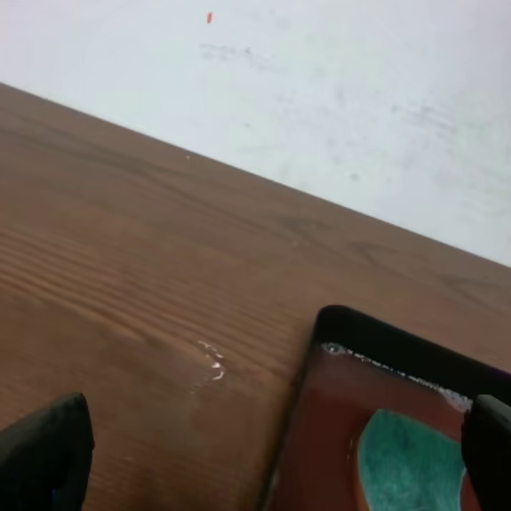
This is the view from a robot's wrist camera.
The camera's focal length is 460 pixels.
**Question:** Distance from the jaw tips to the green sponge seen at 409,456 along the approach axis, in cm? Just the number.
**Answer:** 11.6

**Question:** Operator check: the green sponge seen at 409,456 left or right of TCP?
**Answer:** right

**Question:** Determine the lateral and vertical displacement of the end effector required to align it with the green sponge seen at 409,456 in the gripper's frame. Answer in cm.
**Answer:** right by 7.6 and down by 14.8

